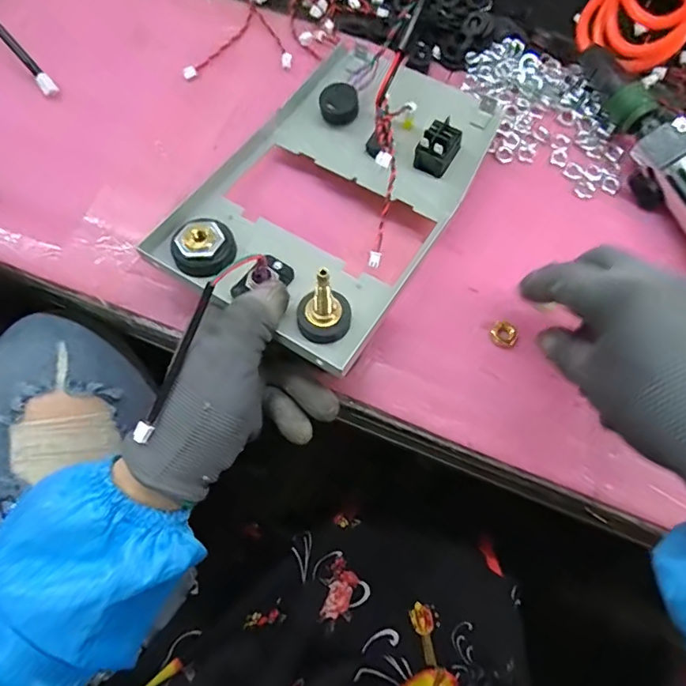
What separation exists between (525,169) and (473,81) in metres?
0.089

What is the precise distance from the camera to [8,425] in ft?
1.153

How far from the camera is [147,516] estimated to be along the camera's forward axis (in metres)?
0.274

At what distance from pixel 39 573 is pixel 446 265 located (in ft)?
0.982

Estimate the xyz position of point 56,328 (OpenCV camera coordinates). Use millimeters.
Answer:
(-212, -11, 373)

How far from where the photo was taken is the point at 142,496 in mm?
272

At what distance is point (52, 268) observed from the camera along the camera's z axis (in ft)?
1.141

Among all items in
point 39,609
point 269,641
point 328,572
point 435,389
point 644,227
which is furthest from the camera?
point 328,572

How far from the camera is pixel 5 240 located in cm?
36.3

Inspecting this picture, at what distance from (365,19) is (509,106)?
0.472 feet

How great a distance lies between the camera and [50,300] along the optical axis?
0.408 meters

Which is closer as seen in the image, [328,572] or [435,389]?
[435,389]

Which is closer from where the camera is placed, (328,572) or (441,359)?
(441,359)

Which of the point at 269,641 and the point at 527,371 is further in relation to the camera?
the point at 269,641

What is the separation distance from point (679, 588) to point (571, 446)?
0.117 meters

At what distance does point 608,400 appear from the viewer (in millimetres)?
232

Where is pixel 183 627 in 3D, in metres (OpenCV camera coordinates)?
(-0.130, 0.233, 0.413)

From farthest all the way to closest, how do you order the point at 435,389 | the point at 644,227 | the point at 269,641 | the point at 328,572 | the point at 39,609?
1. the point at 328,572
2. the point at 269,641
3. the point at 644,227
4. the point at 435,389
5. the point at 39,609

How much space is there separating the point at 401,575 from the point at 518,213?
33.5 cm

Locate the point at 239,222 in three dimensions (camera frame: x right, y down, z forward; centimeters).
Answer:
(-6.8, -7.9, 33.2)

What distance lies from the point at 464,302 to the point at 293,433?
0.478 feet

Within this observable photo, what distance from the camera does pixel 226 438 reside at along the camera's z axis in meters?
0.275

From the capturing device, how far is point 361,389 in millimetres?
323
